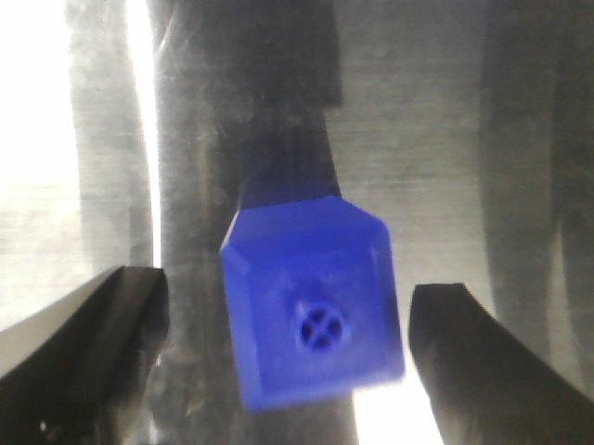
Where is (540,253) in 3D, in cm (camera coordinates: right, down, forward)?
(10.4, 2.1, 18.9)

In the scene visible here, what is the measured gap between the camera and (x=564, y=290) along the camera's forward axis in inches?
7.52

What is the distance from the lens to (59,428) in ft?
0.22

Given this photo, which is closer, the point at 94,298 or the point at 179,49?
the point at 94,298

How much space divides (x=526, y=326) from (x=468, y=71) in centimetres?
10.6

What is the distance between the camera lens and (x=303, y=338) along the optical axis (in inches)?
4.59

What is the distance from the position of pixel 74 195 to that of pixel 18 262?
3.5 cm

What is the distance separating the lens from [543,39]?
17.6 centimetres

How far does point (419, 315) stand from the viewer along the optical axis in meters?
0.11

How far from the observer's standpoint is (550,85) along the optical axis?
0.18m

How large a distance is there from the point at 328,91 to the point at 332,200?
0.04m

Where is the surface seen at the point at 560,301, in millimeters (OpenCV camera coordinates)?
(113, 41, 192)

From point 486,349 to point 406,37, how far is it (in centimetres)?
12.4

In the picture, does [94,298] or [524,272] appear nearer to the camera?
[94,298]

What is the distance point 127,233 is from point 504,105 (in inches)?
6.08

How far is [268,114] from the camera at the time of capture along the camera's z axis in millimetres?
177

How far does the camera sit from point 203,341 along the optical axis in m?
0.19

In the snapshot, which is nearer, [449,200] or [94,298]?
[94,298]

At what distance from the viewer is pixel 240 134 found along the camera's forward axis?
17.7 cm

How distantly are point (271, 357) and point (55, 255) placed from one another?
0.11m

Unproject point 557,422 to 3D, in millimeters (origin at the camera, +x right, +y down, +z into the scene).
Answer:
(39, 32, 67)
